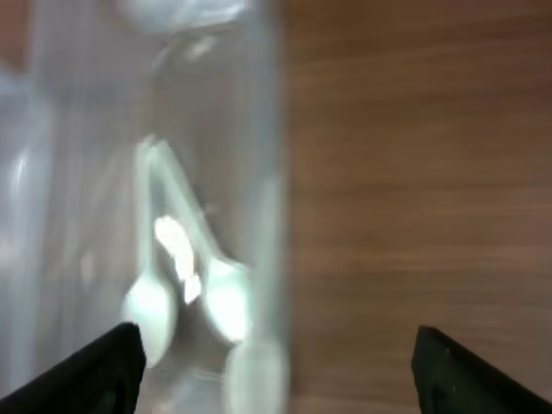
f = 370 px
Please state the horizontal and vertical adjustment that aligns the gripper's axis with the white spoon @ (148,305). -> Move 95 mm left and 108 mm down.
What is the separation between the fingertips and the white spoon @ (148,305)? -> Something like 205 mm.
